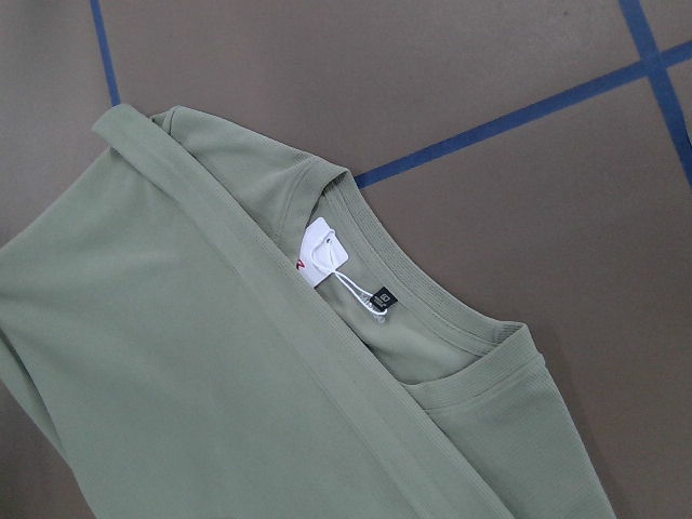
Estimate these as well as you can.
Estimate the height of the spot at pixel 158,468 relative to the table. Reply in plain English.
Its height is 16 millimetres.

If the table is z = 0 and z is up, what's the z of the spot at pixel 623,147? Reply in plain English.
It's 0 millimetres up.

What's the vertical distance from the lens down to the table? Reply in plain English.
It's 334 millimetres up.

